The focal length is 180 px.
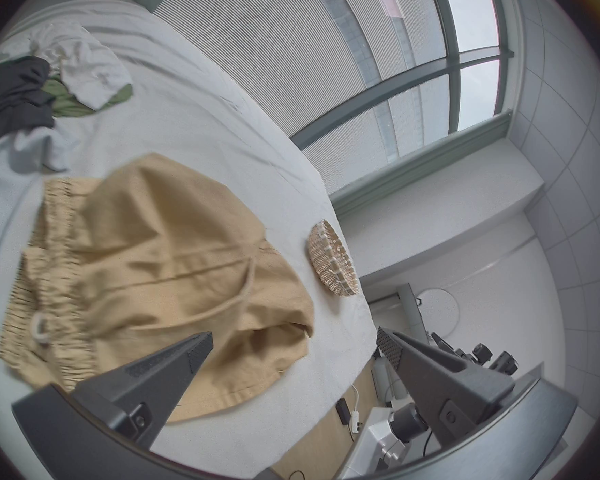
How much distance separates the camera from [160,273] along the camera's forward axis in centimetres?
10.2

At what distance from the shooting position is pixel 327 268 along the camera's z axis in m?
0.49

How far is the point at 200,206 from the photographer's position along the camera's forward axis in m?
0.13

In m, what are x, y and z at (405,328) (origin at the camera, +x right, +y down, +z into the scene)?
(1.405, 1.161, 1.986)

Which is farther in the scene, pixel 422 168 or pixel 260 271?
pixel 422 168

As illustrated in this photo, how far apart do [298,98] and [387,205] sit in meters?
1.48

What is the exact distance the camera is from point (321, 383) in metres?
0.33

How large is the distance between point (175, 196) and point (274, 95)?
4.328 feet

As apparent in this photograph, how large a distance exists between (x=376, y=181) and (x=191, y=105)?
5.804 ft

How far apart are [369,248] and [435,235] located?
73.1 centimetres

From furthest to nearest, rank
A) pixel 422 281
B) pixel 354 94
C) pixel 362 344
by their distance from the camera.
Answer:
pixel 422 281 > pixel 354 94 > pixel 362 344

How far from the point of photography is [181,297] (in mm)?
117

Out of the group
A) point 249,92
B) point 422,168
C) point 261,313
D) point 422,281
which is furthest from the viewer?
point 422,281

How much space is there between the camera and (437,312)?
1.87 m

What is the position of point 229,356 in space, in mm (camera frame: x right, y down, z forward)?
(-89, 149, 189)

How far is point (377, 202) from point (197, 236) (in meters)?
2.17

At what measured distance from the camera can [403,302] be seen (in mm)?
1874

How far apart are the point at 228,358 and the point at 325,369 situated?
0.29m

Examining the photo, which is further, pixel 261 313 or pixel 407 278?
pixel 407 278

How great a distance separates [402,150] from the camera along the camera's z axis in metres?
1.54

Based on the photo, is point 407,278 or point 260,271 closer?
point 260,271

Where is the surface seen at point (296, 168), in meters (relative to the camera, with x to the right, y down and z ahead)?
(-0.019, -0.385, 0.913)

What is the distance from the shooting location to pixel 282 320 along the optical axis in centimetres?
20.8
